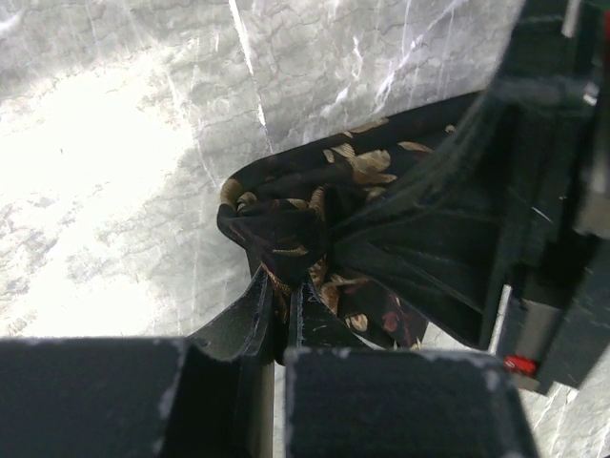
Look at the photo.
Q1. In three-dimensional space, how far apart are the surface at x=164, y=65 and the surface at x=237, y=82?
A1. Approx. 0.032 metres

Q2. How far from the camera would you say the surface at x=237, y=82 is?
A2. Approx. 0.170 metres

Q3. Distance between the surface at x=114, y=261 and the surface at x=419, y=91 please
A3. Approx. 0.173 metres

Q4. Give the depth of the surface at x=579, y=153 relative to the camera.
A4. Approx. 0.068 metres

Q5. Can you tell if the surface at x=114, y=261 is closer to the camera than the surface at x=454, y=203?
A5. No

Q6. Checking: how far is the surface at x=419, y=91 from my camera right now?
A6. Approx. 0.193 metres

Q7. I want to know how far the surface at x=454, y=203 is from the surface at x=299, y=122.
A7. Approx. 0.103 metres

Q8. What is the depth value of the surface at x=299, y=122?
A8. Approx. 0.181 metres

